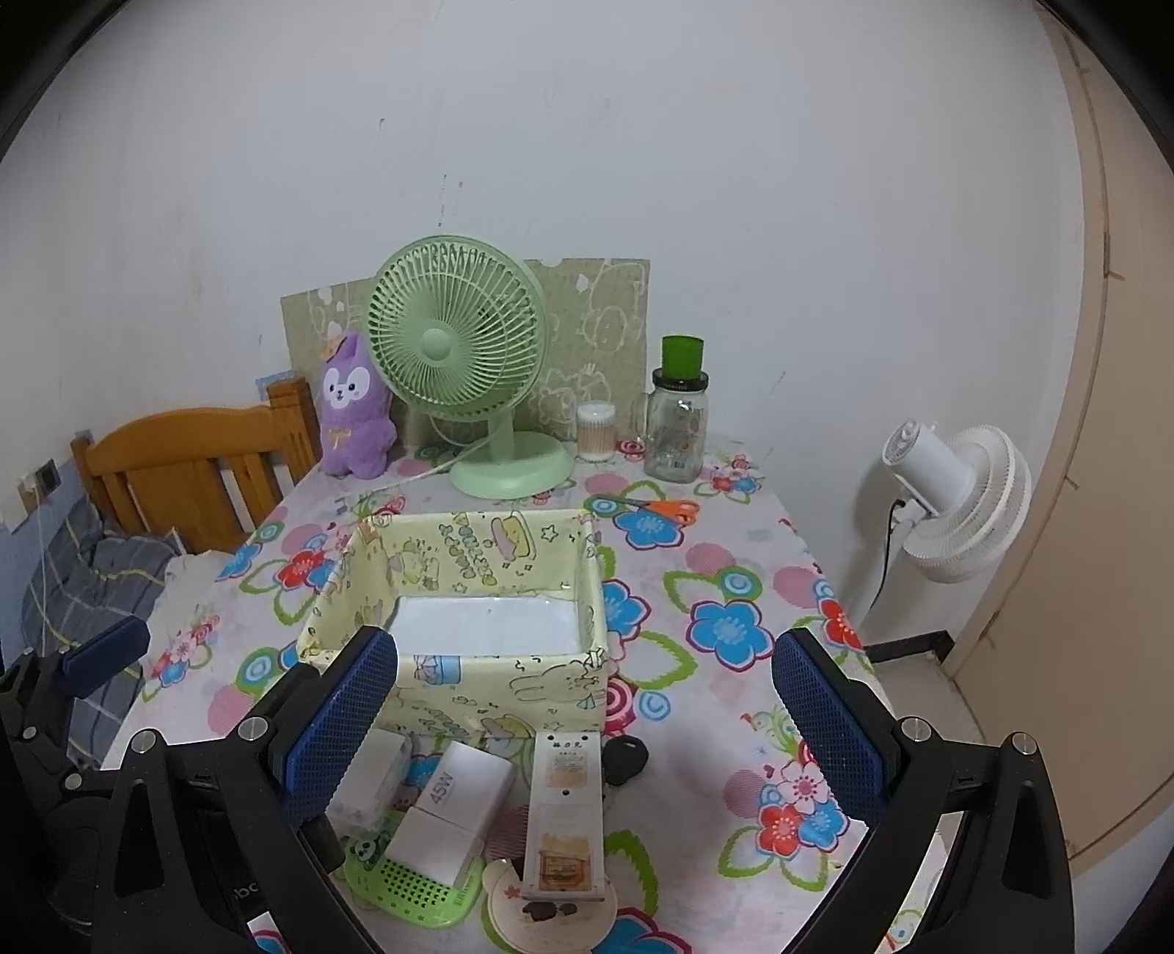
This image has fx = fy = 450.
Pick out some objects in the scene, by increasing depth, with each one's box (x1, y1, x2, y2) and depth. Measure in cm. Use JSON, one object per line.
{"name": "white charger box", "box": [521, 732, 606, 901], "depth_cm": 19.2}
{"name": "white charger box", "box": [384, 806, 484, 887], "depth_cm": 19.2}
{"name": "white charger box", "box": [327, 727, 411, 834], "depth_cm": 21.2}
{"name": "white charger box", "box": [415, 741, 514, 840], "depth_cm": 23.5}
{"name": "black round object", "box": [602, 735, 649, 787], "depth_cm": 27.5}
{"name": "green desk fan", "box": [364, 235, 573, 499], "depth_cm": 41.3}
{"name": "orange scissors", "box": [600, 495, 701, 526], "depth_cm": 53.6}
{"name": "glass jar", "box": [633, 368, 708, 483], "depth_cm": 55.6}
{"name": "purple plush toy", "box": [321, 331, 397, 479], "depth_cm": 59.5}
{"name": "cotton swab container", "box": [576, 401, 616, 462], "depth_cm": 62.1}

